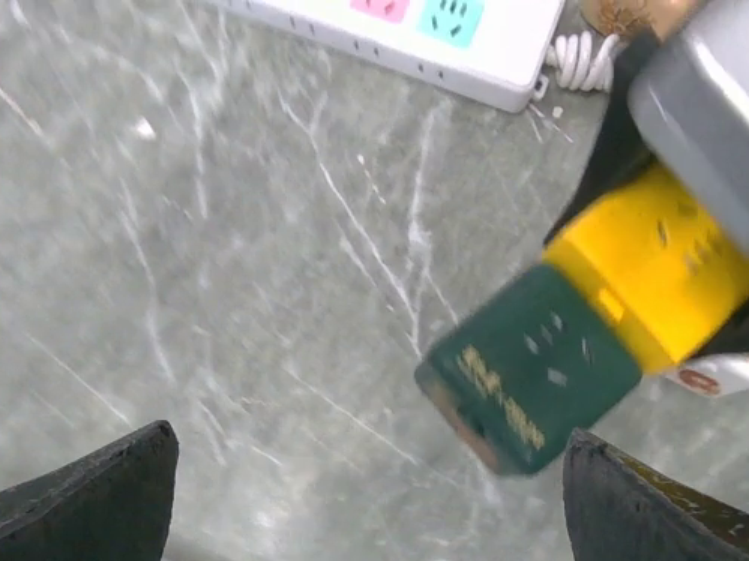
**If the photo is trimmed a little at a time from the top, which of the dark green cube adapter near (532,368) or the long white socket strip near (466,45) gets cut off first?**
the long white socket strip

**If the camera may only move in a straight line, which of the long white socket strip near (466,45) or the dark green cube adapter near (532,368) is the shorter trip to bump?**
the dark green cube adapter

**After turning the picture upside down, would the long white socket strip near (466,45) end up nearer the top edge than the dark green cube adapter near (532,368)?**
no

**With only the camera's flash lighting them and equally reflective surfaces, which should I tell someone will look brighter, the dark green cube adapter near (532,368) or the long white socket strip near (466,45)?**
the dark green cube adapter

